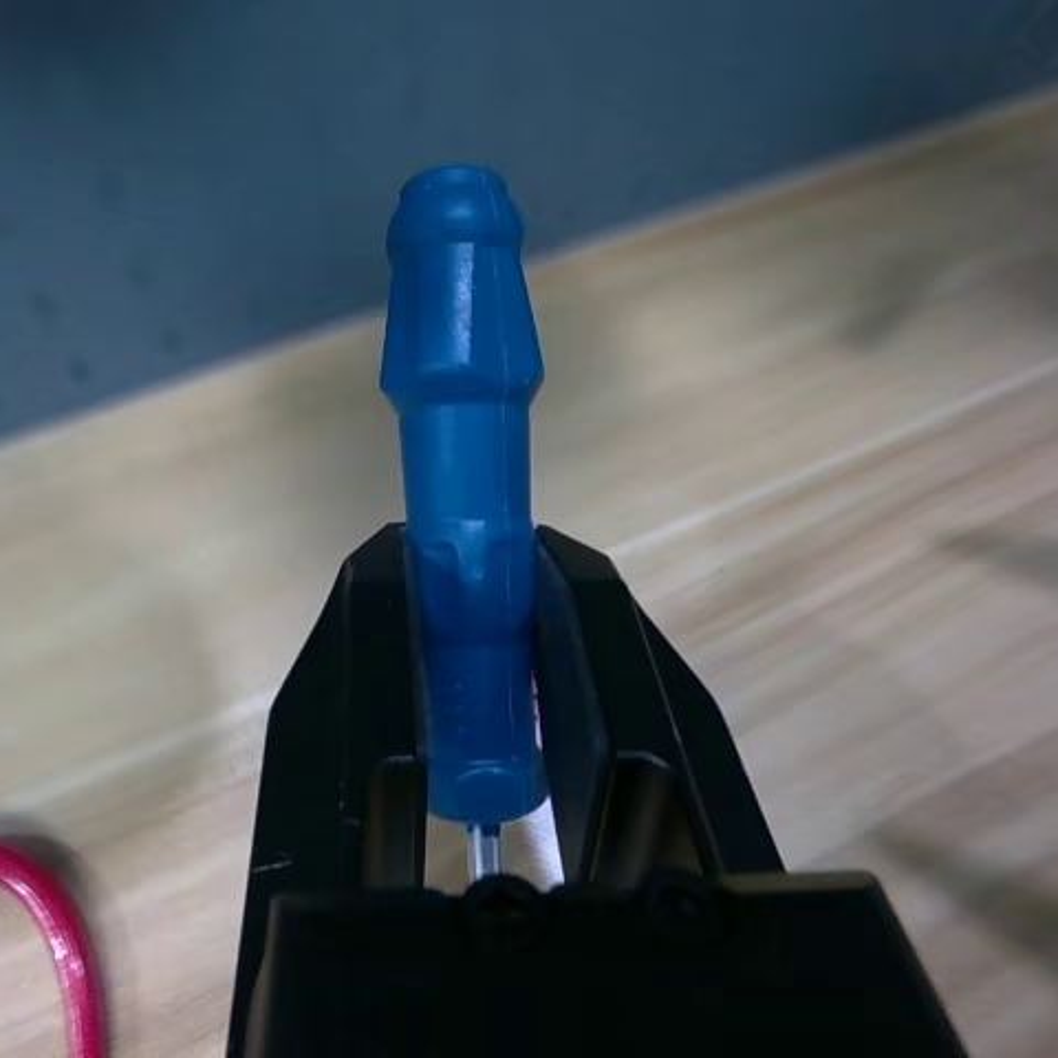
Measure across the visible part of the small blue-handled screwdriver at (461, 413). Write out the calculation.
True span ≈ 9.2 cm
Endpoints: (458, 168), (468, 825)
Span in the image = √((468 − 458)² + (825 − 168)²) = 657 px
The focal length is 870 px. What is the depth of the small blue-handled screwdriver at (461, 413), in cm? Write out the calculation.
Distance from the camera = focal length × true span ÷ span in the image = 870 × 9.2 ÷ 657 = 12.2 cm
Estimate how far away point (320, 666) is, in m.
0.10
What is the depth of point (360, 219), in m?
0.21
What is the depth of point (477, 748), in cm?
12.1
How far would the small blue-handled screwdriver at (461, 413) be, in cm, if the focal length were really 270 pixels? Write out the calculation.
Distance from the camera = focal length × true span ÷ span in the image = 270 × 9.2 ÷ 657 = 3.8 cm
